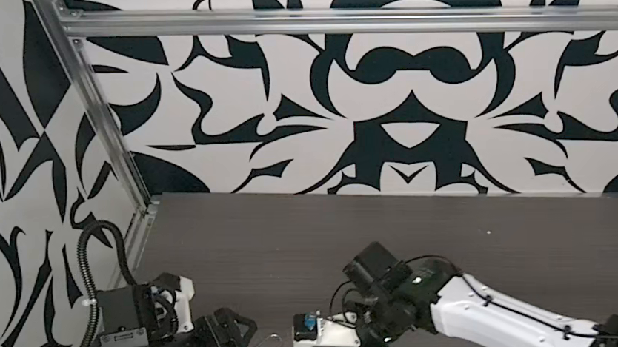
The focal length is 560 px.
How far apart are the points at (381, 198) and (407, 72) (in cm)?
30.5
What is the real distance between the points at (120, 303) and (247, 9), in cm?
57.4
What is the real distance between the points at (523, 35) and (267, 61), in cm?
47.0
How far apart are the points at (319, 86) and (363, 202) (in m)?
0.305
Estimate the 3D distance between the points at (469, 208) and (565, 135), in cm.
25.6
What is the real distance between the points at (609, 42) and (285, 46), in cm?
58.6
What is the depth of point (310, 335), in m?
0.751
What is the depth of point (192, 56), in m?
1.027
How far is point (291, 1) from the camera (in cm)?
95.3
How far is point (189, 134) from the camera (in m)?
1.168
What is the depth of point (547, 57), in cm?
104.1
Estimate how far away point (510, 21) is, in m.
0.959
